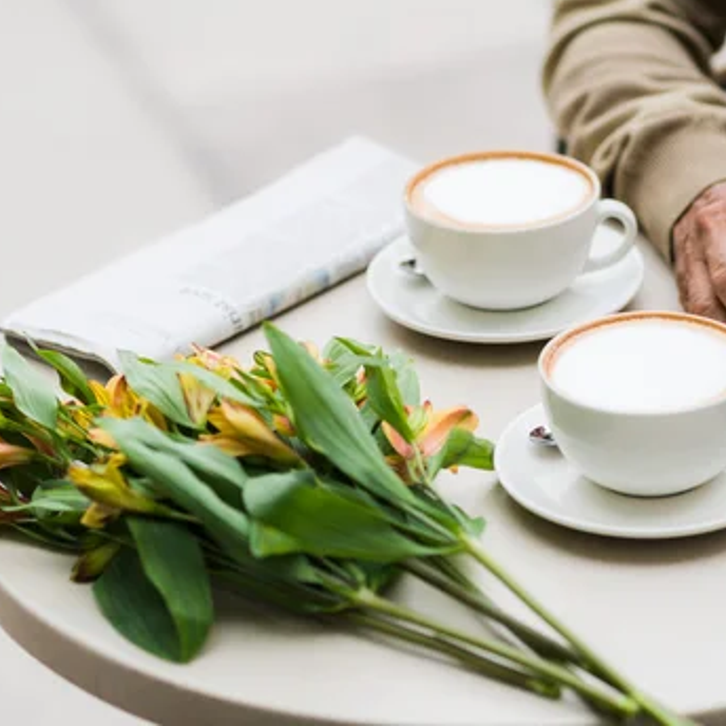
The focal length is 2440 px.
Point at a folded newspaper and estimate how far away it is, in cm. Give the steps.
Position in the image: (231, 264)
Opposite edges: (20, 340), (412, 172)
Apparent span = √((412 − 20)² + (340 − 172)²) = 426 px
Real span ≈ 26.2 cm
Distance from the camera = focal length × real span ÷ apparent span = 2440 × 26.2 ÷ 426 = 150.1 cm
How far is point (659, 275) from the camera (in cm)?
150.8
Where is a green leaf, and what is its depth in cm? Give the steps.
Position in the image: (326, 520)
Opposite edges: (245, 494), (452, 549)
Apparent span = √((452 − 245)² + (549 − 494)²) = 214 px
Real span ≈ 9.8 cm
Distance from the camera = focal length × real span ÷ apparent span = 2440 × 9.8 ÷ 214 = 111.7 cm
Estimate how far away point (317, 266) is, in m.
1.490
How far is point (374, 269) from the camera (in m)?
1.483
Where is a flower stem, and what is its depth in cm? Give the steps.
Position in the image: (505, 653)
Opposite edges: (357, 594), (638, 710)
Apparent span = √((638 − 357)² + (710 − 594)²) = 304 px
Real span ≈ 13.7 cm
Distance from the camera = focal length × real span ÷ apparent span = 2440 × 13.7 ÷ 304 = 110.0 cm
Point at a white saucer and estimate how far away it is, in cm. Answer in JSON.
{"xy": [648, 513], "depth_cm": 122.0}
